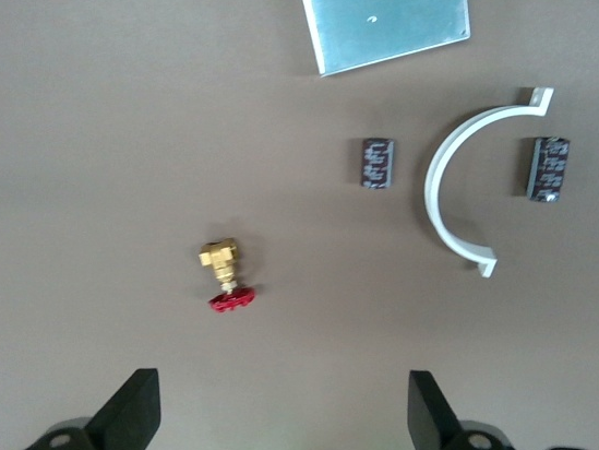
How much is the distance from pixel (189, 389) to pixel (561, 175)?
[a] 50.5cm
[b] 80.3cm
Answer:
a
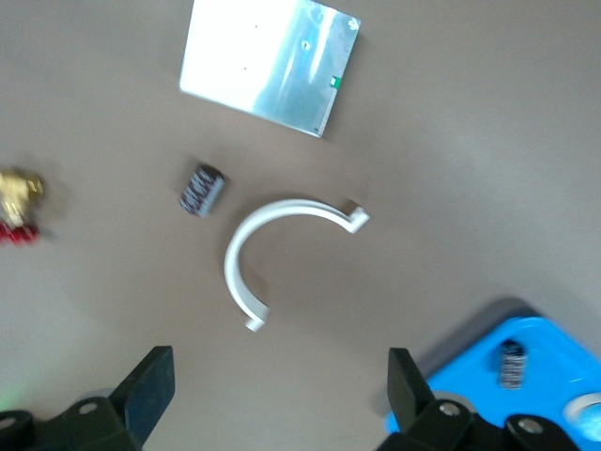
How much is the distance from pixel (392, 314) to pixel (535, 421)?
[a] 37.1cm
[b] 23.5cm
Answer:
a
